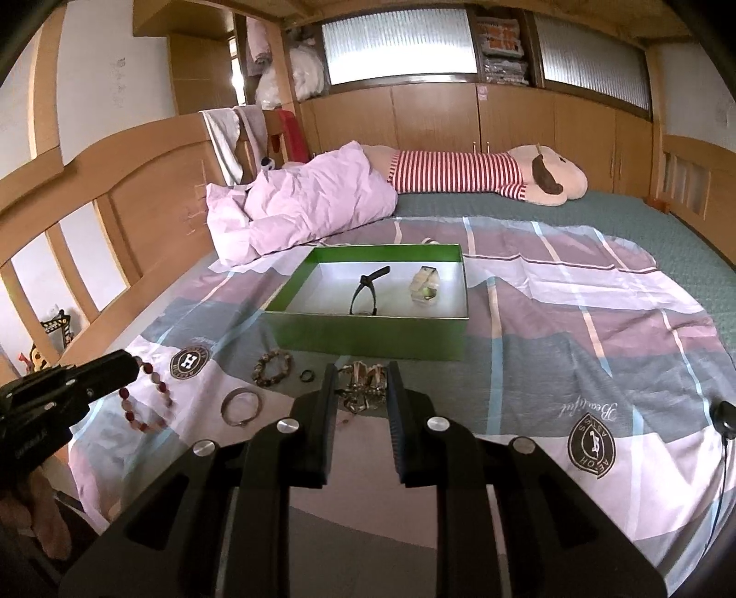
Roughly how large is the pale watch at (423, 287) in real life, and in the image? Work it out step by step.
Actual span ≈ 6.0 cm
Opposite edges: (420, 302), (429, 266)
Span in pixels = √((429 - 420)² + (302 - 266)²) = 37 px
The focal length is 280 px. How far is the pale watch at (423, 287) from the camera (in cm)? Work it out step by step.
Distance = focal length · actual span / span in pixels = 280 · 6.0 / 37 = 45.4 cm
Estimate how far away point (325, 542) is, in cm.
18.9
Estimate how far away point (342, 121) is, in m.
1.151
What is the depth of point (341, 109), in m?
1.117
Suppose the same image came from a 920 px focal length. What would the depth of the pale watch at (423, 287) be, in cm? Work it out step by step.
Distance = focal length · actual span / span in pixels = 920 · 6.0 / 37 = 149.2 cm
